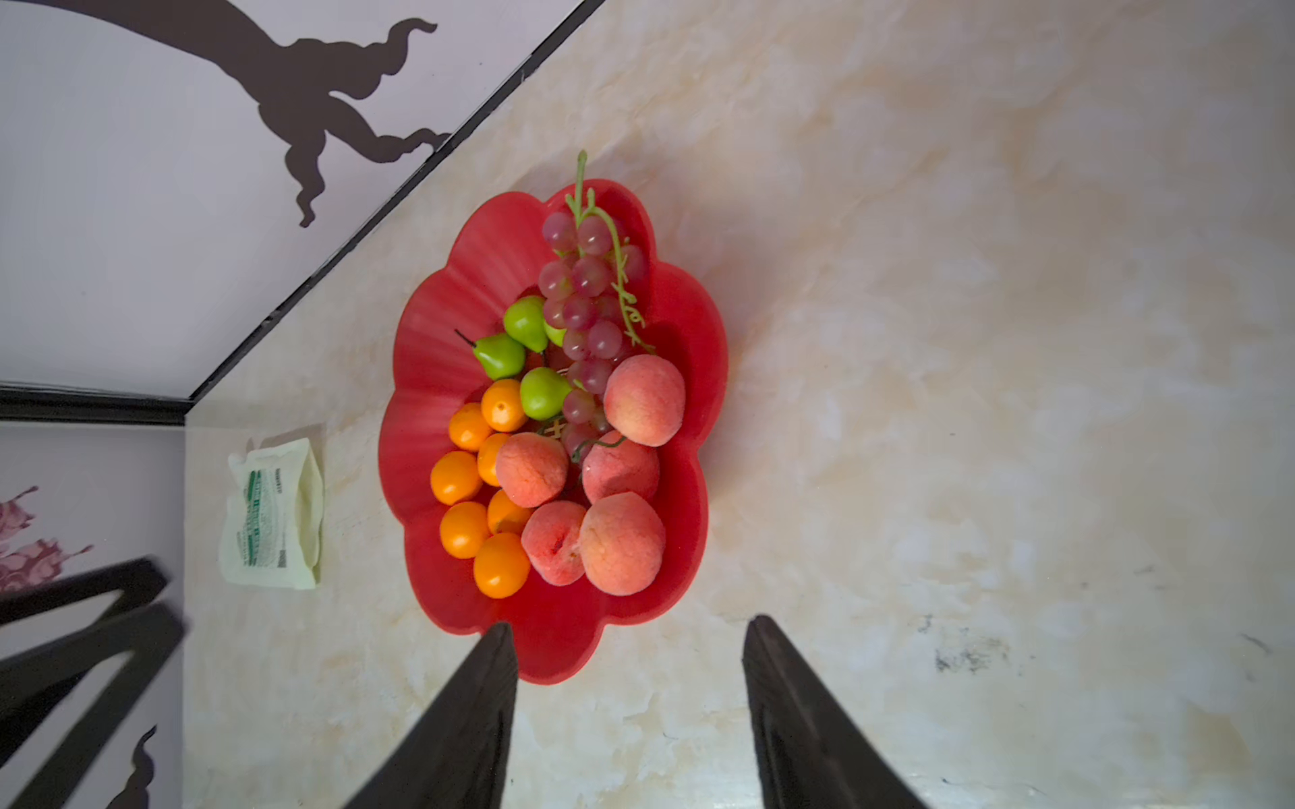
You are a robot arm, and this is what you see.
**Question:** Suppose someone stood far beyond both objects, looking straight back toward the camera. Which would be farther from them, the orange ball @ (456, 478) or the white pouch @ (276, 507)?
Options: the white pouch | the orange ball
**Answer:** the orange ball

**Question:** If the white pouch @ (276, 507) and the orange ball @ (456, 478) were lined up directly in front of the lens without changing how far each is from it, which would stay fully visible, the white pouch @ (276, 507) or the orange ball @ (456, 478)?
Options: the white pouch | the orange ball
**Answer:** the orange ball

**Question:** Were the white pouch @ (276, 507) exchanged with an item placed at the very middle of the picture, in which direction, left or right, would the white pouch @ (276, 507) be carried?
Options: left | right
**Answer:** right

